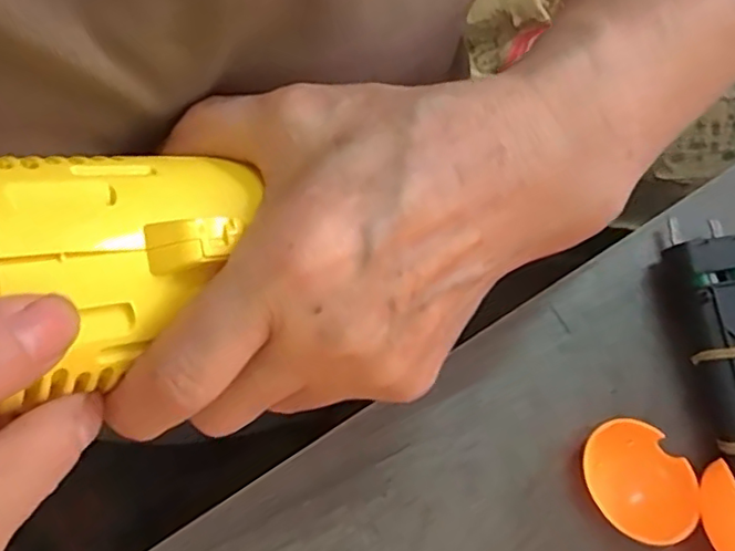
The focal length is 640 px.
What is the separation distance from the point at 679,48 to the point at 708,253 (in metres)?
0.095

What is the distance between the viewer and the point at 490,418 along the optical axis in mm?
260

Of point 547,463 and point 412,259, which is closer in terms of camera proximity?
point 412,259

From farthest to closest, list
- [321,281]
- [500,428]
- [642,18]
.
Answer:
1. [500,428]
2. [642,18]
3. [321,281]

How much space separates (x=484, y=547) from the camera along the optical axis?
0.813 ft

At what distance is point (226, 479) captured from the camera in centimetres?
36.6

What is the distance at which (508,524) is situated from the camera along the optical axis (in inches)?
9.80

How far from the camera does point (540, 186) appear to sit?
0.164 metres

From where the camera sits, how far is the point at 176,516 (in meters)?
0.354

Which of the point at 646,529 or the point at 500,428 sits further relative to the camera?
the point at 500,428

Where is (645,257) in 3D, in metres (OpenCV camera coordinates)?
(0.117, -0.008, 0.274)

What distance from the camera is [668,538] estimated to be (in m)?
0.233

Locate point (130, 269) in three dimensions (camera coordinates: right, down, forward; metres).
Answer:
(-0.051, -0.001, 0.139)

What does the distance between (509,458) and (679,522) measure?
61 millimetres

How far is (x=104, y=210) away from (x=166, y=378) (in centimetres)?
3.9

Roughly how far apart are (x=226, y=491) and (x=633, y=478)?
0.217 meters

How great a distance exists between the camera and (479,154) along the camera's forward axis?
156 mm

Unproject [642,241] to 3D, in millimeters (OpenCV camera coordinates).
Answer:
(117, -15, 276)

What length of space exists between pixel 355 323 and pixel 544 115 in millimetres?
72

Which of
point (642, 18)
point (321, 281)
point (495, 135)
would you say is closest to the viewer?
point (321, 281)

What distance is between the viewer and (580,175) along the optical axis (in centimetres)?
16.8

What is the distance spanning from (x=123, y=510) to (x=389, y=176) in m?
0.288
